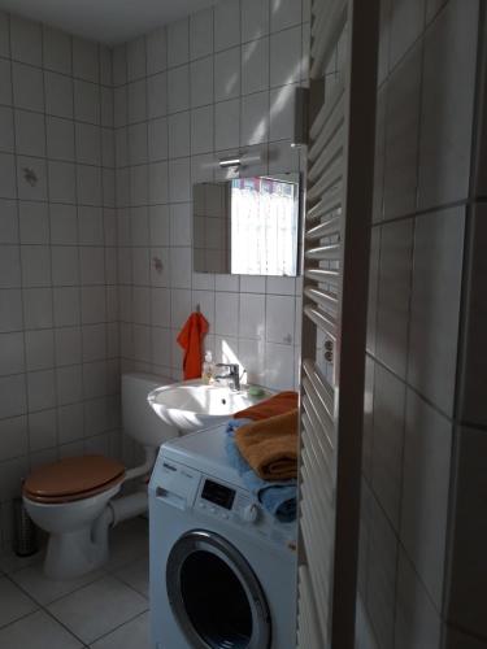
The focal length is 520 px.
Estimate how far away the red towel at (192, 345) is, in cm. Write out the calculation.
Opposite edges: (196, 309), (186, 381)
Actual span: about 34.5 cm
Span in pixels = sqrt((196 - 186)^2 + (381 - 309)^2) = 73 px
Depth = focal length * actual span / span in pixels = 520 * 34.5 / 73 = 245.8 cm
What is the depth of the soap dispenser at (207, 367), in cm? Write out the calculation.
Opposite edges: (208, 350), (207, 384)
Actual span: about 15.5 cm
Span in pixels = sqrt((208 - 207)^2 + (384 - 350)^2) = 34 px
Depth = focal length * actual span / span in pixels = 520 * 15.5 / 34 = 237.1 cm
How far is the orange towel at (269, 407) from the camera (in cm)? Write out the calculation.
Opposite edges: (234, 418), (298, 397)
Actual span: about 22.3 cm
Span in pixels = sqrt((298 - 234)^2 + (418 - 397)^2) = 67 px
Depth = focal length * actual span / span in pixels = 520 * 22.3 / 67 = 173.1 cm
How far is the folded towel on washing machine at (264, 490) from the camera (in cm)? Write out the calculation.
Opposite edges: (225, 432), (296, 514)
Actual span: about 26.9 cm
Span in pixels = sqrt((296 - 225)^2 + (514 - 432)^2) = 108 px
Depth = focal length * actual span / span in pixels = 520 * 26.9 / 108 = 129.5 cm
